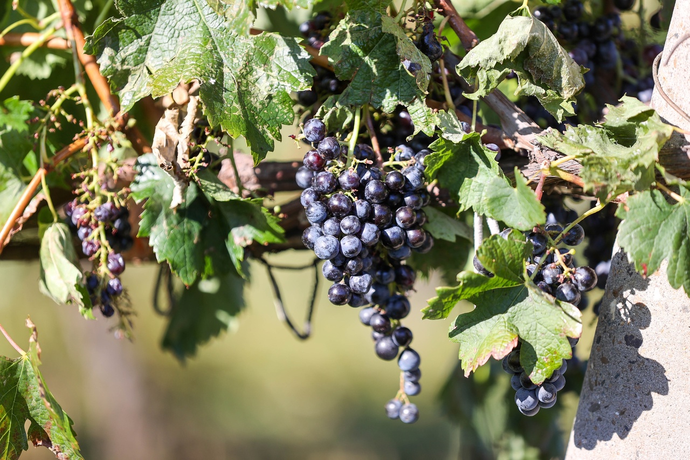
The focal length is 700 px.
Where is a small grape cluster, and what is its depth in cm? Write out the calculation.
Location: (368, 240)
Opposite edges: (319, 120), (412, 420)
Size in the image = sqrt((412 - 319)**2 + (420 - 120)**2) = 314 px
Actual size ~ 19.8 cm
Depth = focal length * actual size / size in the image = 700 * 19.8 / 314 = 44.1 cm
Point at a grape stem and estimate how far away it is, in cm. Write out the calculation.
Location: (579, 219)
Opposite edges: (553, 241), (608, 201)
Size in the image = sqrt((608 - 553)**2 + (241 - 201)**2) = 68 px
Actual size ~ 3.9 cm
Depth = focal length * actual size / size in the image = 700 * 3.9 / 68 = 40.1 cm
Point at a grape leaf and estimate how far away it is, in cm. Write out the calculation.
Location: (509, 313)
Opposite edges: (466, 271), (559, 366)
Size in the image = sqrt((559 - 466)**2 + (366 - 271)**2) = 133 px
Actual size ~ 7.5 cm
Depth = focal length * actual size / size in the image = 700 * 7.5 / 133 = 39.5 cm
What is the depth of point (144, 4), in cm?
45.1
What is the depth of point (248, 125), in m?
0.44
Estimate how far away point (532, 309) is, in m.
0.40
